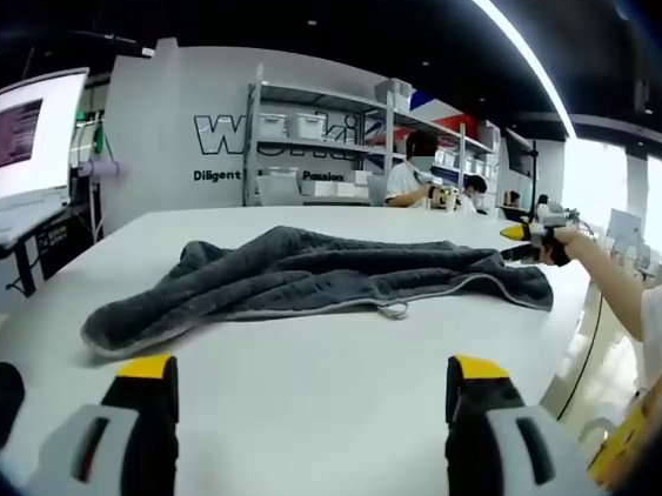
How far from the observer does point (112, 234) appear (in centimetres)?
52.5

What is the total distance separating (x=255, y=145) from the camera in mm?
1958

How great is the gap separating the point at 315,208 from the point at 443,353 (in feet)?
3.295

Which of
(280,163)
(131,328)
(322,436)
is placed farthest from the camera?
(280,163)

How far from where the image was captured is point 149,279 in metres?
0.301

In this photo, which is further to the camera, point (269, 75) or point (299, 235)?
point (269, 75)

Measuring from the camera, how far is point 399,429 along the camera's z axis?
4.95 inches

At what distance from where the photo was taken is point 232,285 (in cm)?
25.3

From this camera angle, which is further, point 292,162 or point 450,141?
point 450,141

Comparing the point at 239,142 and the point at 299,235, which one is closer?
the point at 299,235

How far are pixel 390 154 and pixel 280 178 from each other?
1448 mm

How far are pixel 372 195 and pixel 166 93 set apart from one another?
7.926 feet

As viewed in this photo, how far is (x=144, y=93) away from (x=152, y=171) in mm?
905

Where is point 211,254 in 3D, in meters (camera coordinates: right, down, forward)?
(-0.182, 0.010, 0.346)

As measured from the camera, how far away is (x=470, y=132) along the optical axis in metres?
4.246

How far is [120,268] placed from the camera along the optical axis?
319 millimetres

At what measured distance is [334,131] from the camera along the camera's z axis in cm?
291.7

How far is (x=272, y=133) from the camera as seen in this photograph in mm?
2093

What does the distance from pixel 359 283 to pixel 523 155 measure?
2260 mm

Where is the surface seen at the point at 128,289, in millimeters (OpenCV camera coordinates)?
(-283, 60, 259)

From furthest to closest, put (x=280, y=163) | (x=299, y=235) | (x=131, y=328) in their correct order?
1. (x=280, y=163)
2. (x=299, y=235)
3. (x=131, y=328)

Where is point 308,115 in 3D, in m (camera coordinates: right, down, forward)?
(-0.198, -1.221, 2.054)

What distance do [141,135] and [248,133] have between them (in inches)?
47.78
